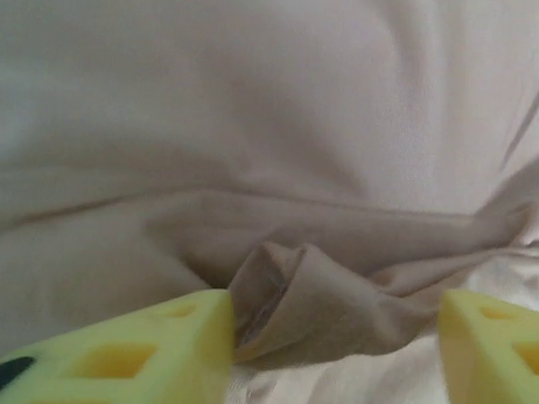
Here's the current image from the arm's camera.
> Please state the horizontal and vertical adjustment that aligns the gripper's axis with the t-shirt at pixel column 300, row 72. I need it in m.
left 0.010, then up 0.035
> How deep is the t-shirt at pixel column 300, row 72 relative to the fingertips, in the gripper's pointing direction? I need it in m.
0.052
